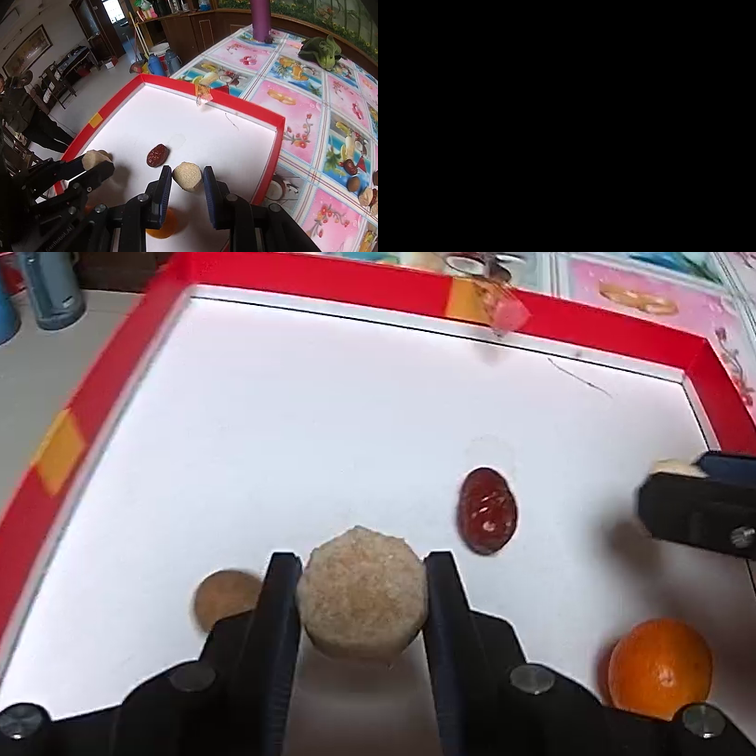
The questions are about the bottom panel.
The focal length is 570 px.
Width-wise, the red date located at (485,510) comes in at two centimetres.
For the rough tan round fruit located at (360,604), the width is two centimetres.
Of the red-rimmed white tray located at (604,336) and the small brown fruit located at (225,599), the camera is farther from the red-rimmed white tray.
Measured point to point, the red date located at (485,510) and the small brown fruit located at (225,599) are eight centimetres apart.
